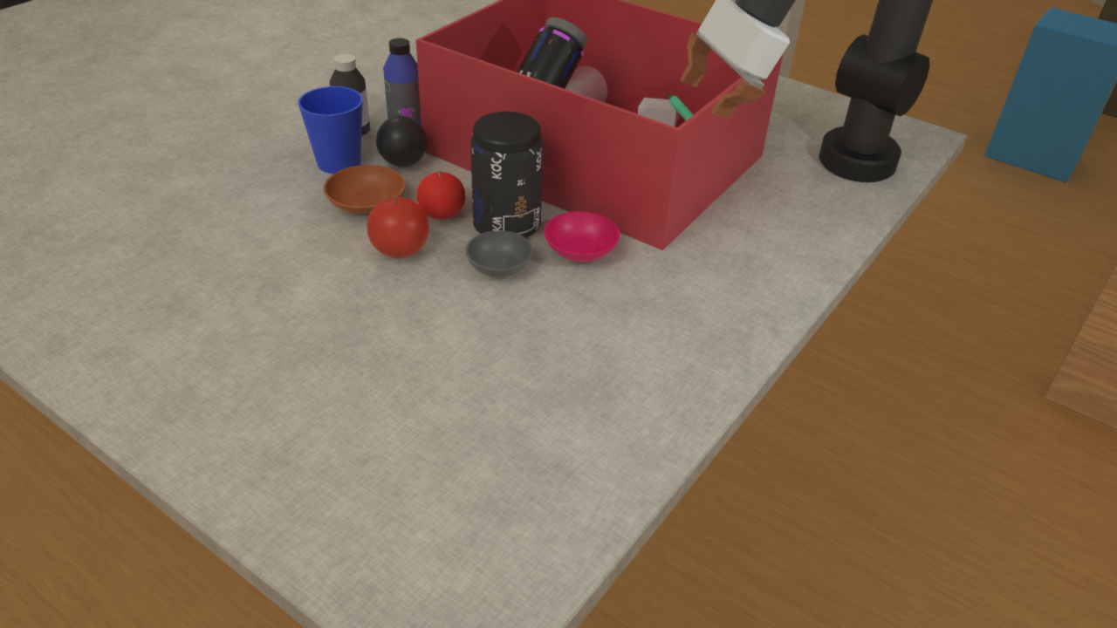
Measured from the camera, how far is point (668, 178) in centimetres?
108.0

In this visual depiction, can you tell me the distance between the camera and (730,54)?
2.852 feet

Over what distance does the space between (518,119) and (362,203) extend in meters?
0.250

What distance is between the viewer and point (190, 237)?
1129 millimetres

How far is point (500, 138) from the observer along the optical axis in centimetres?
106.1

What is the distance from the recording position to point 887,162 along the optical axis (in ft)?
4.175

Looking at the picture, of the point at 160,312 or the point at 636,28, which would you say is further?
the point at 636,28

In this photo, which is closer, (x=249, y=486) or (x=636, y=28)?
(x=249, y=486)

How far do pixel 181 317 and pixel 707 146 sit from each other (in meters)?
0.659

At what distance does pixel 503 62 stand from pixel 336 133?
31.0 centimetres

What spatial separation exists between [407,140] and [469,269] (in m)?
0.242

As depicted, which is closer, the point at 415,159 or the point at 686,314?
the point at 686,314

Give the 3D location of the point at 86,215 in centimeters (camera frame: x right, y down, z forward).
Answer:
(-60.6, -12.6, 115.7)

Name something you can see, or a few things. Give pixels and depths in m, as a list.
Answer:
- cup (333, 130): 1.203 m
- bottle (401, 81): 1.307 m

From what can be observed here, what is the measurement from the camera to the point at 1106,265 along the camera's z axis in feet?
8.667

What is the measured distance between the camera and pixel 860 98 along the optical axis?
124.5cm

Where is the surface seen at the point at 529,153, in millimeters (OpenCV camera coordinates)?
(-35, -192, 1072)

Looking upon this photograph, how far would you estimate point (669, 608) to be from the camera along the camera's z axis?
172.3cm
